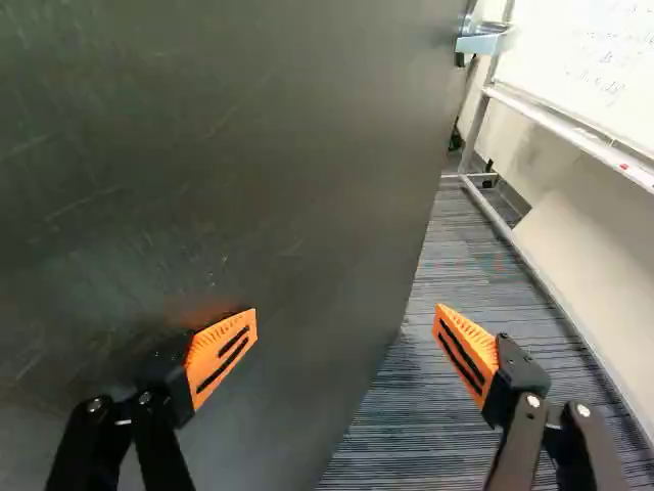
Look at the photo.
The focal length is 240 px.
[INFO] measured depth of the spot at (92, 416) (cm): 9.3
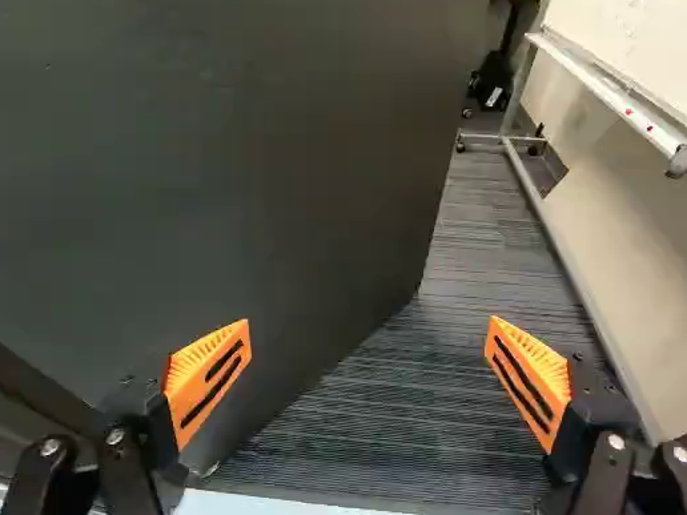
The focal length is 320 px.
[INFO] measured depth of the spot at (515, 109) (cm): 184.2
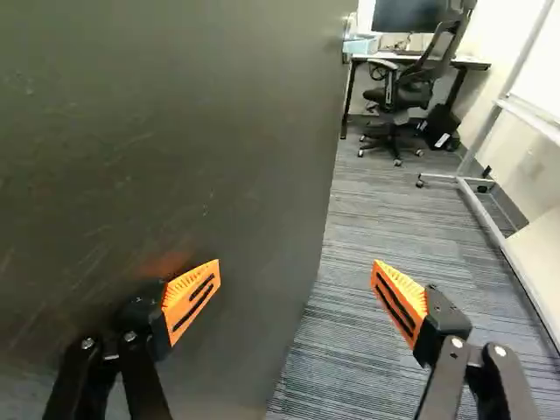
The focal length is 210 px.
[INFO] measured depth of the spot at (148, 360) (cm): 9.4
